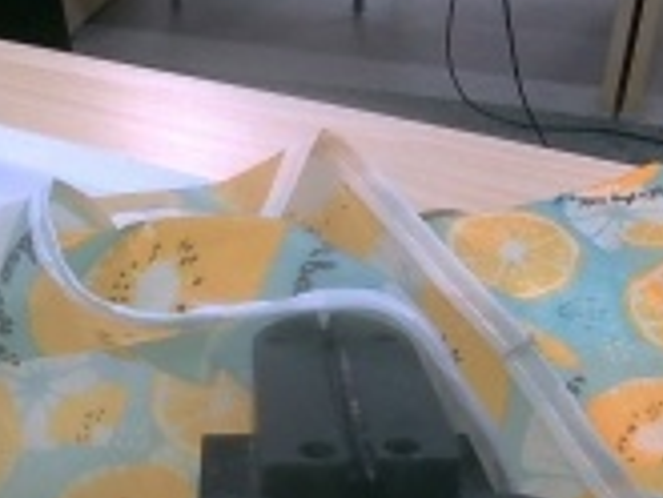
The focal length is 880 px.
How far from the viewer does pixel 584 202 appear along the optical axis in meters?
0.371

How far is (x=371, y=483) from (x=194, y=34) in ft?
6.246

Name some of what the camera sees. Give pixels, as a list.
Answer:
- bag (2, 439)

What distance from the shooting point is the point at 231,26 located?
6.232 feet

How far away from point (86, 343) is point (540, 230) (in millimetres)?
234

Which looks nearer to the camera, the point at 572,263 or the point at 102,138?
the point at 572,263

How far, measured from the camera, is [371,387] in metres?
0.093

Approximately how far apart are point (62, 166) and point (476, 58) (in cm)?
139.0

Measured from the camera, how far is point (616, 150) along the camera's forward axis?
1.487 m

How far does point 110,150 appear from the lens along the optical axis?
0.461m

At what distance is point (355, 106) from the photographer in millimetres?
1642

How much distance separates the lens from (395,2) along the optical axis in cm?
190.0

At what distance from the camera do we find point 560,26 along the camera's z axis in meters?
1.773

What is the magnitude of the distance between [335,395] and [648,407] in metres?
0.227

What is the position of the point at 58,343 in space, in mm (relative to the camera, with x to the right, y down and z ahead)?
(-53, 18, 164)

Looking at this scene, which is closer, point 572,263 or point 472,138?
point 572,263

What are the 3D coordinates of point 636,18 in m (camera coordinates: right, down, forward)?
(0.469, -0.355, 1.448)

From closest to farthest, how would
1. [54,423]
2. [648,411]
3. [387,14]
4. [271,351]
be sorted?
[271,351], [54,423], [648,411], [387,14]
